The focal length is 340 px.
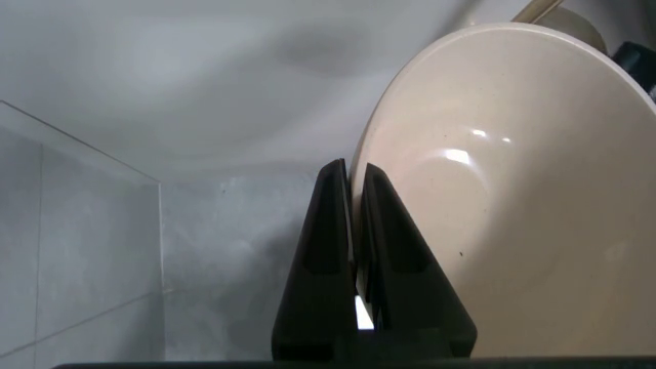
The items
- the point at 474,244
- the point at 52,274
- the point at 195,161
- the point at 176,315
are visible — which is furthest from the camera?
the point at 176,315

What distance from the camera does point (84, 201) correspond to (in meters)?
0.433

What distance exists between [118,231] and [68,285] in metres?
0.143

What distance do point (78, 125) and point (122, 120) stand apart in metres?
0.044

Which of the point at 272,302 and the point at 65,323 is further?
the point at 272,302

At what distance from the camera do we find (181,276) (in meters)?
0.716

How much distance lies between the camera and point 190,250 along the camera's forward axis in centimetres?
72.5

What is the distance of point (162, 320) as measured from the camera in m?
0.691

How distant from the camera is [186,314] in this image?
28.01 inches

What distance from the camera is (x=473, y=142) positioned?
19.1cm

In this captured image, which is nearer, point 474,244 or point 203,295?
point 474,244

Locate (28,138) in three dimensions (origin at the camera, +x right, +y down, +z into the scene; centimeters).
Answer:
(-30.5, -5.1, 33.8)

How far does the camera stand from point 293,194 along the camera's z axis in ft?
2.573

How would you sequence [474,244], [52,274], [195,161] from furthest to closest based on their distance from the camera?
[195,161] → [52,274] → [474,244]

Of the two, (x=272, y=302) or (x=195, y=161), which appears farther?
(x=272, y=302)

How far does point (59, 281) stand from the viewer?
1.230 feet

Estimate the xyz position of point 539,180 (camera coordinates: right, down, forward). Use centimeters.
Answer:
(12.1, -0.5, 18.8)

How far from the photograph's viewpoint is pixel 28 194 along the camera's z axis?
336mm

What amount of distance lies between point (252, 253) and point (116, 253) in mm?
289

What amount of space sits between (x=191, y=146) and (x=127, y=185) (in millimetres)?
201

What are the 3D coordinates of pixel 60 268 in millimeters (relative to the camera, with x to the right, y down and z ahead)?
(-303, 90, 378)

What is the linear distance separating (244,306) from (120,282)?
0.283 m

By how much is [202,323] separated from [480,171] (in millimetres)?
700
